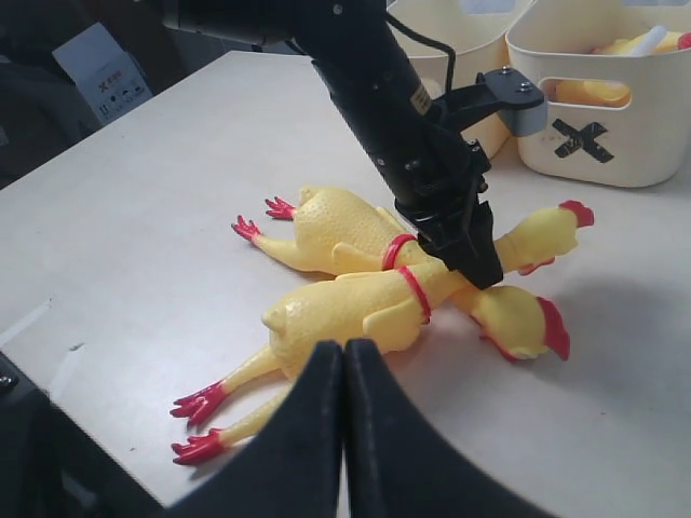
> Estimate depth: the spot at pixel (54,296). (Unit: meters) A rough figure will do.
roughly 0.63 m
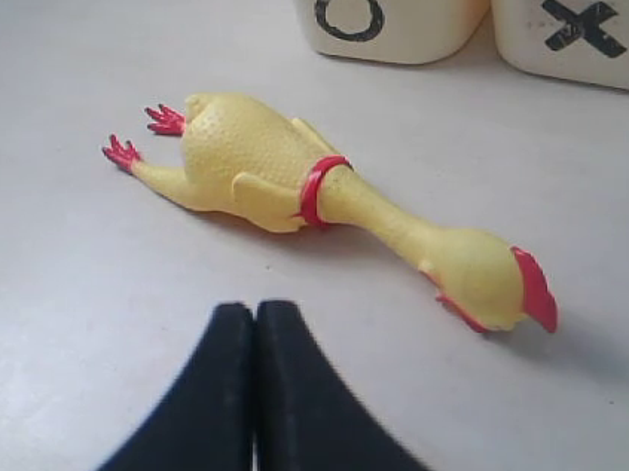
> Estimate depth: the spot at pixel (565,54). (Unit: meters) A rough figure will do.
roughly 0.54 m
